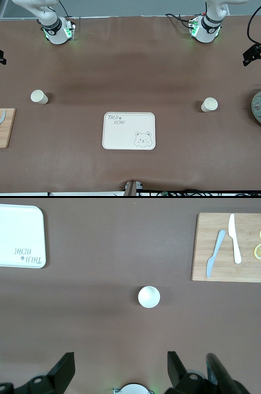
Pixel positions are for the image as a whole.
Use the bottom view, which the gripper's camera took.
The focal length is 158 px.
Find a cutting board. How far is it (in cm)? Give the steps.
Pixel: (226, 247)
Endpoints: (226, 281), (227, 213)
Size in the image = √((227 − 226)² + (281 − 213)²) = 68 px
Physical size ≈ 24.3 cm
Distance = focal length × physical size ÷ size in the image = 158 × 24.3 ÷ 68 = 56.5 cm
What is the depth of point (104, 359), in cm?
69.6
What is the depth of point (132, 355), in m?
0.690
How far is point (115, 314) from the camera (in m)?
0.650
